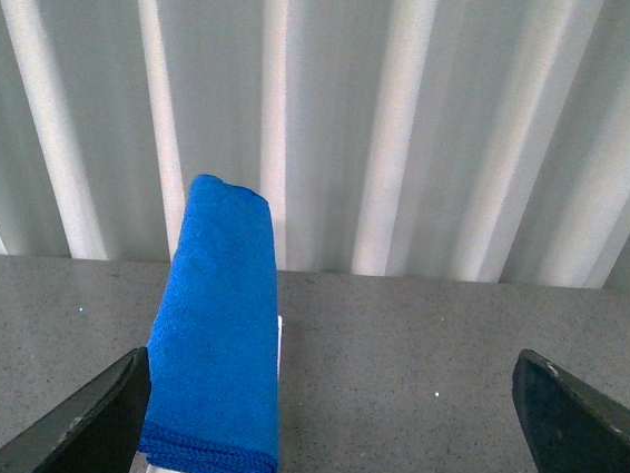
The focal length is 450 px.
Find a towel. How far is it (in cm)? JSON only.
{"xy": [215, 333], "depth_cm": 33.4}
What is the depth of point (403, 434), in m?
0.43
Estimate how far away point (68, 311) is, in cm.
57.5
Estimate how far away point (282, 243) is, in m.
0.65
